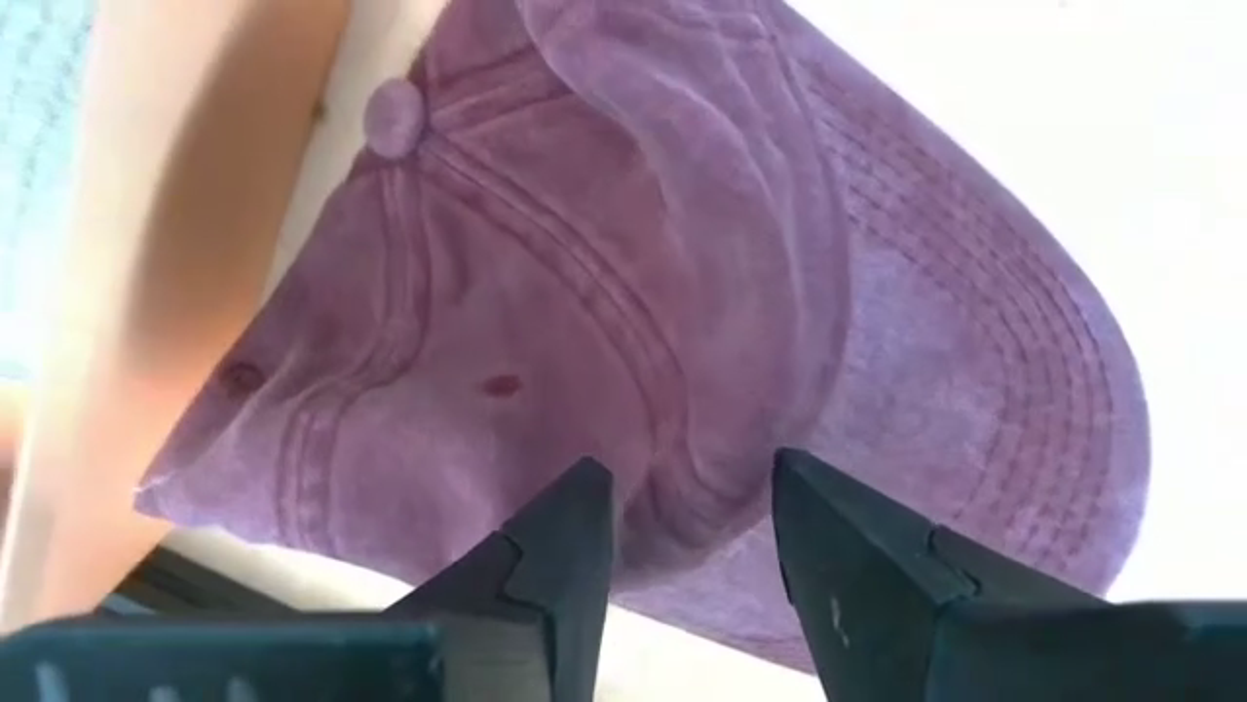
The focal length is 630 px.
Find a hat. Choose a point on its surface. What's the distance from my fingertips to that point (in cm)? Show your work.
Where the fingertips would meet: pixel (687, 468), depth: about 11.0 cm
Hat: pixel (665, 264), depth: about 11.1 cm
Ahead = object depth - fingertip depth = 11.1 - 11.0 = 0.1 cm
Right of the fingertips: about -0.4 cm
Down from the fingertips: about -3.5 cm
Distance = sqrt(ahead^2 + right^2 + down^2) = sqrt(0.1^2 + (-0.4)^2 + (-3.5)^2) = 3.5 cm
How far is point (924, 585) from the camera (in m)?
0.061
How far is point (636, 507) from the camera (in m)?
0.113
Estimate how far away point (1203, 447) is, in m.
0.161
